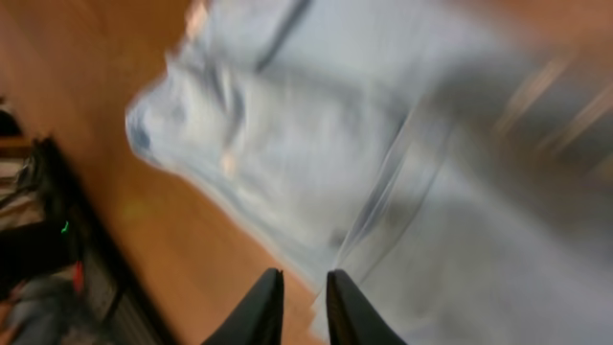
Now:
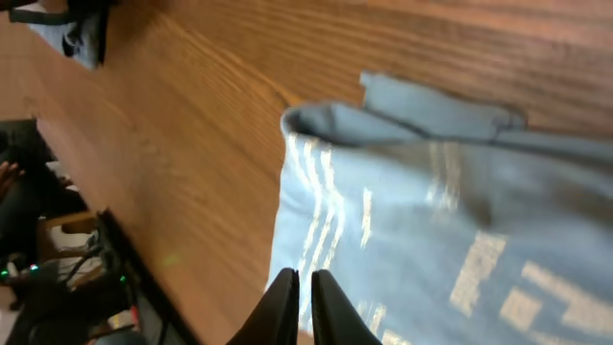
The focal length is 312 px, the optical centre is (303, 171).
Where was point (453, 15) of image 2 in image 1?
out of view
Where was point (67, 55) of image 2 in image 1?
out of view
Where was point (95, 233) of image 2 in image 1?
[30, 164]
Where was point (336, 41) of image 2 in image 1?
out of view
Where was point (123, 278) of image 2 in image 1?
[65, 227]
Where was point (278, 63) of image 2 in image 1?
out of view
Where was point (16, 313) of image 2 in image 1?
out of view
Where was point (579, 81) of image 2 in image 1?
out of view
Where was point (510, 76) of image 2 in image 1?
out of view
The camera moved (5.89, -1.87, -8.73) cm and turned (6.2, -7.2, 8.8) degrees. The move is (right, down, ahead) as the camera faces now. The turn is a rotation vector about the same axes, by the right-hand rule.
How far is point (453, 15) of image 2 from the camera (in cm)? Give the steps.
Match in image 1: out of view, so can't triangulate
Depth by eye ≈ 17.6 cm
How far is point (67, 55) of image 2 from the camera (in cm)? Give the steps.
Match in image 1: out of view, so can't triangulate
Depth by eye ≈ 43.9 cm
